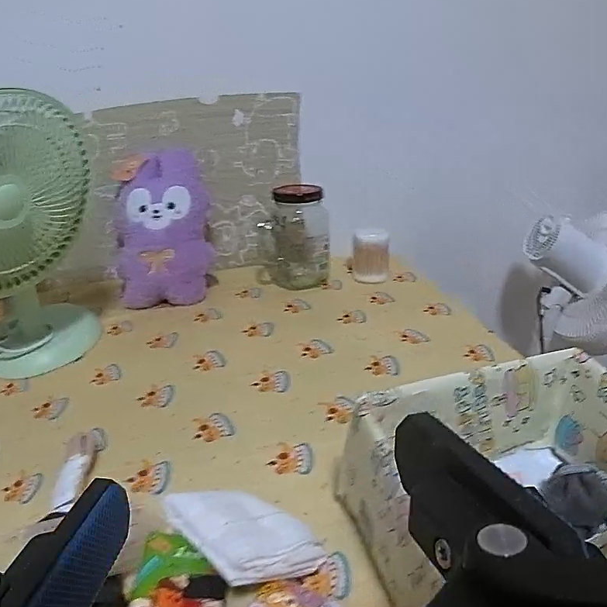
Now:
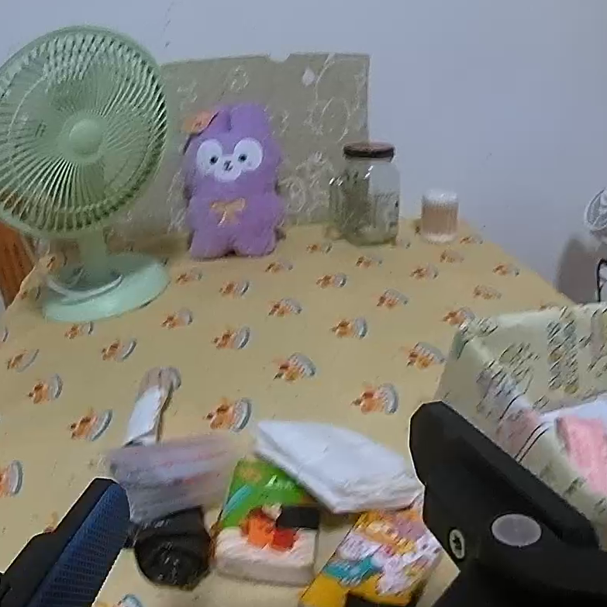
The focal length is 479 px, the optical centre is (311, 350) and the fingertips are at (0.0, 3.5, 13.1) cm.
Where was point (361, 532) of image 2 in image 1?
[262, 603]
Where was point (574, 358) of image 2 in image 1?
[487, 417]
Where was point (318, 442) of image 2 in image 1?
[219, 516]
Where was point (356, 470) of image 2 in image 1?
[255, 544]
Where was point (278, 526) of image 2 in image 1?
[185, 596]
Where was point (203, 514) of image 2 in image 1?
[120, 580]
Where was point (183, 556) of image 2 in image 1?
out of view
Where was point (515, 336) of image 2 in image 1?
[417, 405]
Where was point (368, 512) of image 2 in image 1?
[269, 583]
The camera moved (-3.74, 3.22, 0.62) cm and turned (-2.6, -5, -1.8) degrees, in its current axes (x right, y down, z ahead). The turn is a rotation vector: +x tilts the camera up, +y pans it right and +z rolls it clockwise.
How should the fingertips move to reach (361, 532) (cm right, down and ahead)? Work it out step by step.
Same point in image 1: (262, 603)
Lens distortion: too large to triangulate
Depth ≈ 24.5 cm
Right of the camera ≈ 2.7 cm
Down from the camera ≈ 9.9 cm
Offset = (right, down, depth) - fingertips = (2.7, 9.9, 24.5) - (0.0, 3.5, 13.1) = (2.7, 6.4, 11.4) cm
Between the fingers? no
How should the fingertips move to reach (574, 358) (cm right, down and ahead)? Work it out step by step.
Same point in image 1: (487, 417)
Lens distortion: too large to triangulate
Depth ≈ 30.7 cm
Right of the camera ≈ 18.9 cm
Down from the camera ≈ 0.5 cm
Offset = (right, down, depth) - fingertips = (18.9, 0.5, 30.7) - (0.0, 3.5, 13.1) = (18.9, -3.0, 17.6) cm
Between the fingers? no
